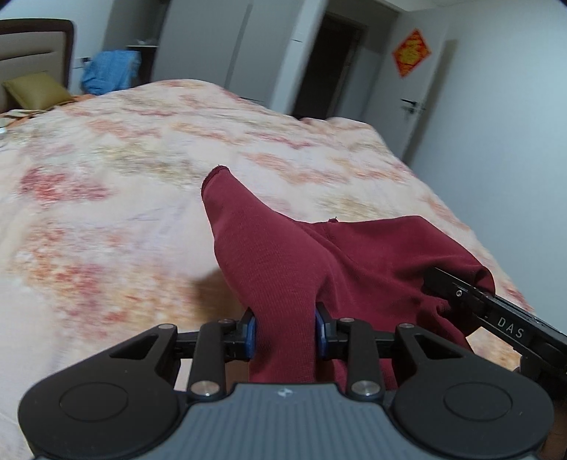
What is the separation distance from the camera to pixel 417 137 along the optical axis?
2.368 meters

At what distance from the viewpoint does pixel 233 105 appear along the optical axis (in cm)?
132.5

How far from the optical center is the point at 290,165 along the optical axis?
727mm

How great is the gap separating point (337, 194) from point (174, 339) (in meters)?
0.571

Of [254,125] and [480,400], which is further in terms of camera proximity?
[254,125]

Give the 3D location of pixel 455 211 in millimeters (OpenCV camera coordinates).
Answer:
(1355, -164, 1845)

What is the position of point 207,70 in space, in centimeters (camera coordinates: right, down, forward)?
(-76.5, -160.8, 233.0)

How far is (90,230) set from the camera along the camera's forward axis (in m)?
0.300

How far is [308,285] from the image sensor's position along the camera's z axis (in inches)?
5.36

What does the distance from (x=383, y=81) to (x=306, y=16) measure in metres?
1.040

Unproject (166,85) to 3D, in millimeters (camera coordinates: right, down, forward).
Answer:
(-641, -806, 1257)

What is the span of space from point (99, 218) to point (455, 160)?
2350mm

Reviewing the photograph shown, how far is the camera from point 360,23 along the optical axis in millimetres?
3051

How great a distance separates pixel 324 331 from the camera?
10.7cm

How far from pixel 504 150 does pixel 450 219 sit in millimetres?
1331

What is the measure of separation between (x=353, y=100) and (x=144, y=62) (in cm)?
286.2

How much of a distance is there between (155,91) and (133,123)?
596mm

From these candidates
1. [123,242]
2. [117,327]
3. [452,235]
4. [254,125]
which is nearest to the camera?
[117,327]

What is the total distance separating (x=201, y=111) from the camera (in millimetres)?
1078

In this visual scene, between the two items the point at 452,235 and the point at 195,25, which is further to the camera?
the point at 195,25

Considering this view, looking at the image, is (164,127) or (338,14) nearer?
(164,127)

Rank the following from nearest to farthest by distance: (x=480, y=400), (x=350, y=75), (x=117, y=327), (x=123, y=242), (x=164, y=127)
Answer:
(x=480, y=400) < (x=117, y=327) < (x=123, y=242) < (x=164, y=127) < (x=350, y=75)

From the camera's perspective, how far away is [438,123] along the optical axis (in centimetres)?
208.5
